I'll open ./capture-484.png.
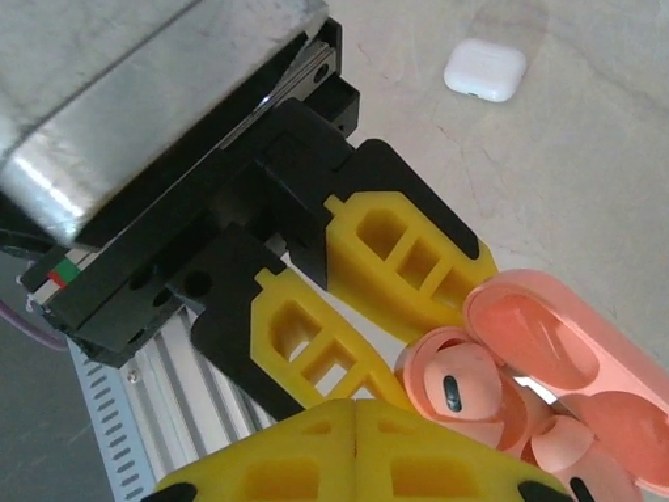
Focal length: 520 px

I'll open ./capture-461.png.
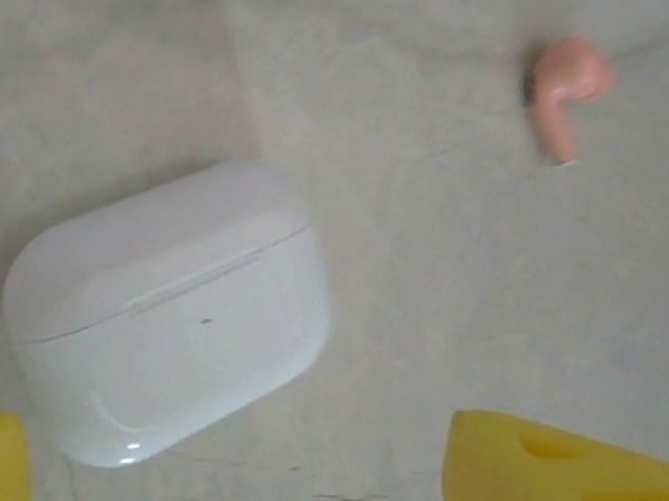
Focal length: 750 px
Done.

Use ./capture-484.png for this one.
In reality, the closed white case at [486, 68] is 5.7 cm wide.
